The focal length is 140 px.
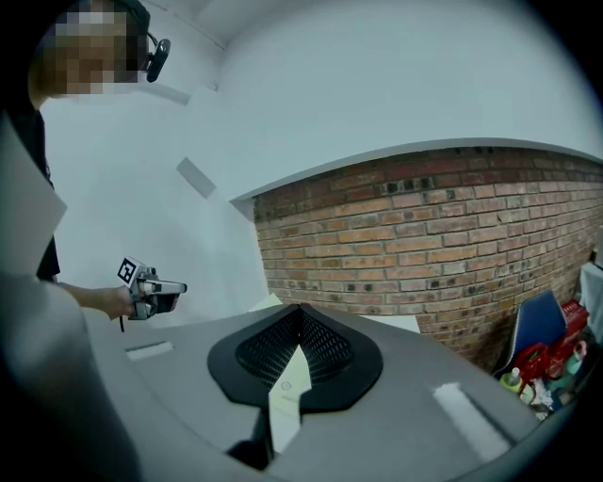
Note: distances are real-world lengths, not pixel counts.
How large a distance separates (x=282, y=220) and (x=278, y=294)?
1.464 feet

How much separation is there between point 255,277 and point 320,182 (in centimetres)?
63.8

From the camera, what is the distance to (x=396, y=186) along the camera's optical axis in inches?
19.17

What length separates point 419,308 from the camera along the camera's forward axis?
0.49m

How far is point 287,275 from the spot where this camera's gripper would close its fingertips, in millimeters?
692

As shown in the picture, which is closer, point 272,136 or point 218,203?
point 272,136

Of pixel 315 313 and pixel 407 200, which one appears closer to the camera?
pixel 315 313

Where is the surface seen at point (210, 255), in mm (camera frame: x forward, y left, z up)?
(667, 481, -99)

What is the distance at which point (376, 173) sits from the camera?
1.681 feet

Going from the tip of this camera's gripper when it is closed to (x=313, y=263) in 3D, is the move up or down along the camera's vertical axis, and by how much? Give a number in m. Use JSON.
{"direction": "down", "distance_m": 0.078}

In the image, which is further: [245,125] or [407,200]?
[245,125]

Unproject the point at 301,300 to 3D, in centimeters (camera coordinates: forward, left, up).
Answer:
(75.6, 0.3, -35.9)

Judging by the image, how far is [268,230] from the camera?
0.80 metres

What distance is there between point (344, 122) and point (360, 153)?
0.423 feet

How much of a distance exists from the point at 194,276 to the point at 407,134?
1.05m

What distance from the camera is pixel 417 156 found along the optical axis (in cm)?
42.4

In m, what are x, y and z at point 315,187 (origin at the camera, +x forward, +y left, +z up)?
(0.639, -0.059, 0.228)

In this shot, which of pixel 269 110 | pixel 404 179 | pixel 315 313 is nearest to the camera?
pixel 315 313

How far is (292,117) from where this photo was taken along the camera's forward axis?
46.9cm

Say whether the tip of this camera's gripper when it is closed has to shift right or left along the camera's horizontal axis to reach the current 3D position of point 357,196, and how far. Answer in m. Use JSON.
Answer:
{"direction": "right", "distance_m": 0.237}

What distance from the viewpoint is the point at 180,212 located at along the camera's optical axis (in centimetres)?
58.7

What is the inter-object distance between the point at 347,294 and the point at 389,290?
0.639ft

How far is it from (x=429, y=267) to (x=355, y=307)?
37.4cm

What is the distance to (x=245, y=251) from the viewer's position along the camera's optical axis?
77.0 cm

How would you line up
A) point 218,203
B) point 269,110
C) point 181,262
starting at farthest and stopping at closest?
point 218,203 → point 181,262 → point 269,110

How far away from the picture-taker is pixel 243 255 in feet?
2.48

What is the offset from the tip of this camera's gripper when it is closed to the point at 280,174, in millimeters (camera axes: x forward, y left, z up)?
(428, 81, 300)
